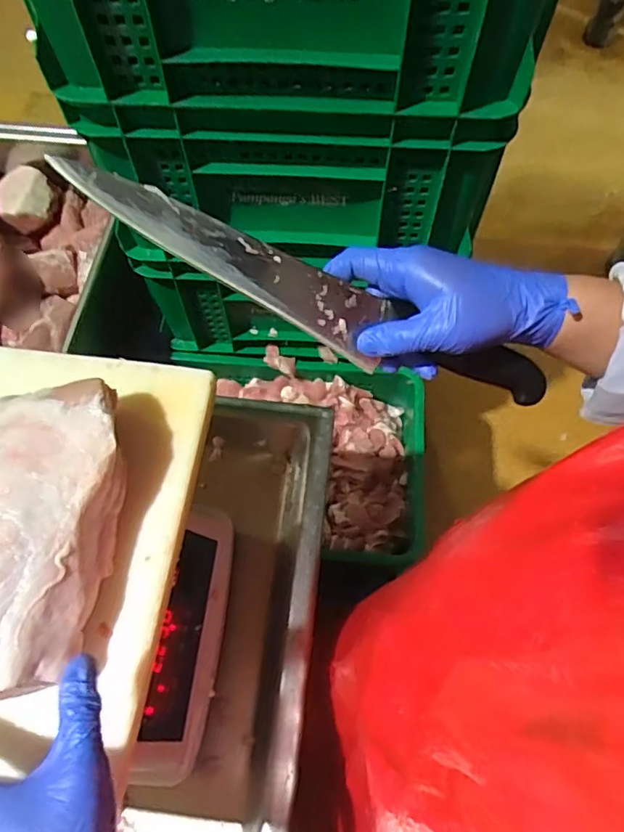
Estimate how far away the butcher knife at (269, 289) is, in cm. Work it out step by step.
Edge pixels: (47, 162), (545, 388)
Real span across the view ≈ 36.7 cm
Apparent span = sqrt((545 - 47)^2 + (388 - 162)^2) = 547 px
Focal length ≈ 570 px
Depth = focal length * real span / apparent span = 570 * 36.7 / 547 = 38.2 cm
